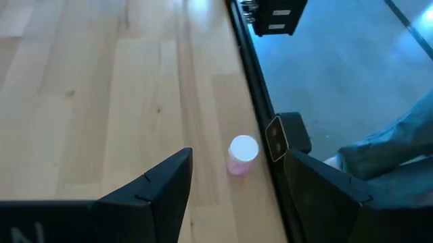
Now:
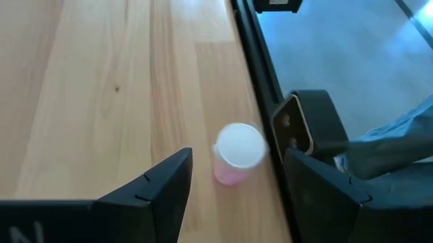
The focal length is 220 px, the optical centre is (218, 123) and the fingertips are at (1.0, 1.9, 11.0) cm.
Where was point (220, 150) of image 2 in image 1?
[232, 152]
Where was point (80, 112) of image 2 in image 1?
[135, 127]
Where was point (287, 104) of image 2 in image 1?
[273, 121]
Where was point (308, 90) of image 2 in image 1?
[287, 112]
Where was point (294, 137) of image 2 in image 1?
[279, 142]
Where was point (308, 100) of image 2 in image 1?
[286, 119]
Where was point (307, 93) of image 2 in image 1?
[286, 115]
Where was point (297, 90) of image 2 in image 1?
[280, 113]
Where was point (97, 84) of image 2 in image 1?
[144, 107]
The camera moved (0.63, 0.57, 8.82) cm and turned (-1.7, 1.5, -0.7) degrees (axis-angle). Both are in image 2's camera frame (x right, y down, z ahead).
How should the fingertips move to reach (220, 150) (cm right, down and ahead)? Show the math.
Same point in image 1: (232, 152)
Lens distortion: small
Corrected for the turn = (232, 152) rotated by (1.7, -1.5, 0.7) degrees = (226, 145)
Disparity in x = 226 - 220 = 6 px, too small to triangulate
Depth by eye: about 12.2 cm
Right of the camera = (x - centre x) * depth / focal length = (220 - 218) * 12.2 / 220 = 0.1 cm
Down from the camera = (y - centre y) * depth / focal length = (150 - 123) * 12.2 / 220 = 1.5 cm
Offset = (right, down, depth) - fingertips = (0.1, 1.5, 12.2) - (1.0, 1.9, 11.0) = (-0.9, -0.4, 1.2) cm
Between the fingers? maybe
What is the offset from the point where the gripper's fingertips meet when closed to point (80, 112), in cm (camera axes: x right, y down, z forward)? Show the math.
Same point in image 1: (135, 127)
Lens distortion: small
Corrected for the turn = (135, 127) rotated by (1.7, -1.5, 0.7) degrees = (128, 119)
Disparity in x = 128 - 80 = 48 px
Pixels from centre = 128 - 218 = -90 px
Depth = (focal length * move right - pixels from centre * move ahead) / disparity = (220 * 0.63 - (-90) * 8.82) / 48 = (138.6 - (-793.8)) / 48 = 932.4 / 48 = 19.4 cm
Right of the camera = (x - centre x) * depth / focal length = (80 - 218) * 19.4 / 220 = -12.2 cm
Down from the camera = (y - centre y) * depth / focal length = (112 - 123) * 19.4 / 220 = -1.0 cm
Offset = (right, down, depth) - fingertips = (-12.2, -1.0, 19.4) - (1.0, 1.9, 11.0) = (-13.2, -2.9, 8.4) cm
Between the fingers? no
